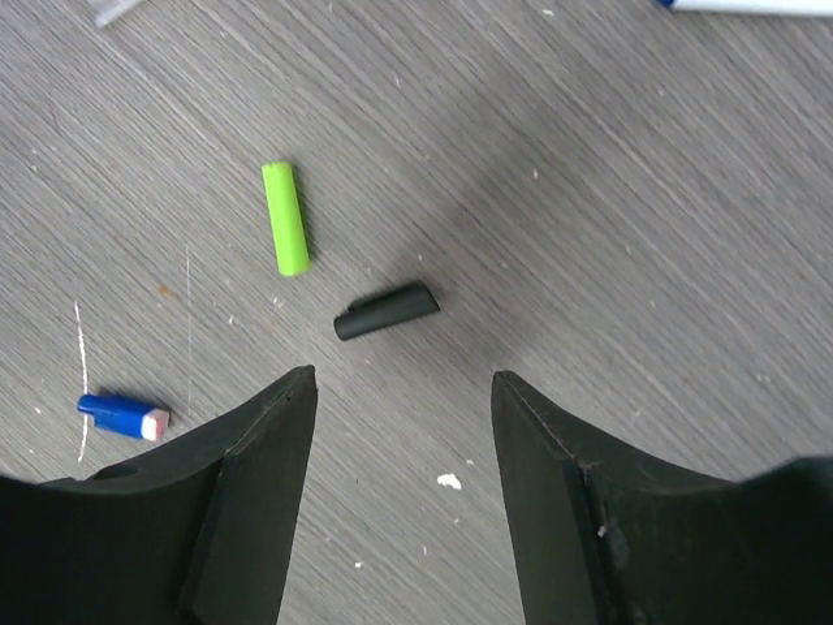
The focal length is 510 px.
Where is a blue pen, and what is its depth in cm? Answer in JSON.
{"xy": [122, 416], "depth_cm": 22.2}
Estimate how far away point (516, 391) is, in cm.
12.0
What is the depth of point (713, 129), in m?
0.177
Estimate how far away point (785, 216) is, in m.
0.180
